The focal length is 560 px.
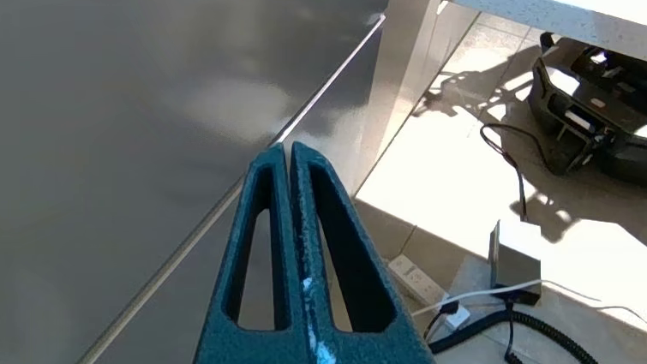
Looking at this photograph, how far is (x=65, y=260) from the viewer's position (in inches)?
13.32

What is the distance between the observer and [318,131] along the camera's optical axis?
682 mm

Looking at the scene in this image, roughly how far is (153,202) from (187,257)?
110 millimetres

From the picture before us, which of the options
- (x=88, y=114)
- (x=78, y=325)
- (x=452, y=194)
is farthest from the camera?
(x=452, y=194)

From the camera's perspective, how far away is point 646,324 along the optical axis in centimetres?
136.6

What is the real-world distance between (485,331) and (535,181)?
52.4 cm

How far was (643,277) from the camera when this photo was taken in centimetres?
145.6

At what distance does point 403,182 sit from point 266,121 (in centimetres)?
111.9

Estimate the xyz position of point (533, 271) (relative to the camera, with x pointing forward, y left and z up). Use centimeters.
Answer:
(136.9, -47.8, -20.7)

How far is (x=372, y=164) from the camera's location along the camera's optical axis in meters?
1.589

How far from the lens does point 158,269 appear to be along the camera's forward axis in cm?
46.6

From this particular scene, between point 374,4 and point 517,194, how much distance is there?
1079mm

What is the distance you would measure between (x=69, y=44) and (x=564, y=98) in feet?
5.248

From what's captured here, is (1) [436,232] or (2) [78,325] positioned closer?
(2) [78,325]

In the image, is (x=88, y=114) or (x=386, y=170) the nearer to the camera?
(x=88, y=114)

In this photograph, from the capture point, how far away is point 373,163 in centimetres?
159.0

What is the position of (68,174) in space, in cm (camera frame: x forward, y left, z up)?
(30.4, 14.6, 0.4)

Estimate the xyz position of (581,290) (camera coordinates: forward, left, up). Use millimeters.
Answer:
(1414, -602, -258)

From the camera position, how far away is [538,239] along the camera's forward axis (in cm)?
144.5

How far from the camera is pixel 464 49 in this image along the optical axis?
6.914ft

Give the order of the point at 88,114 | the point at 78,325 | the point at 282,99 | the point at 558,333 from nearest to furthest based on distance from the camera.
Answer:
the point at 88,114
the point at 78,325
the point at 282,99
the point at 558,333

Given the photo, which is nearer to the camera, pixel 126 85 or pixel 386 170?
pixel 126 85

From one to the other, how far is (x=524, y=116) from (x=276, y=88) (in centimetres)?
148.9
